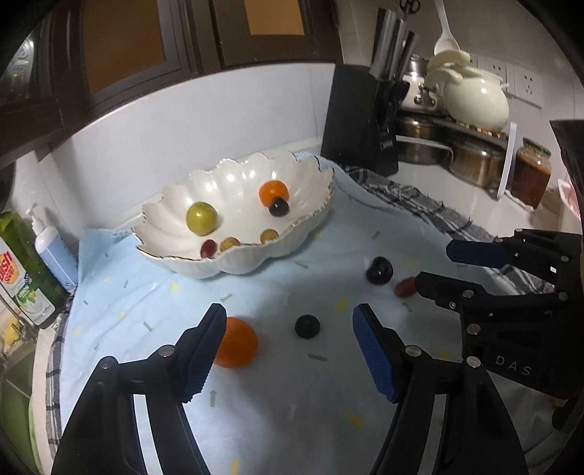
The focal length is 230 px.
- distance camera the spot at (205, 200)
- 37.5 centimetres
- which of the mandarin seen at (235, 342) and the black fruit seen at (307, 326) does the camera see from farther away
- the black fruit
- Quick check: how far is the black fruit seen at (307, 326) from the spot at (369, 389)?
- 7.5 centimetres
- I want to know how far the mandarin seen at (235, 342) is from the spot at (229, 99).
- 40.6 centimetres
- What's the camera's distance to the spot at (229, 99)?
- 34.6 centimetres
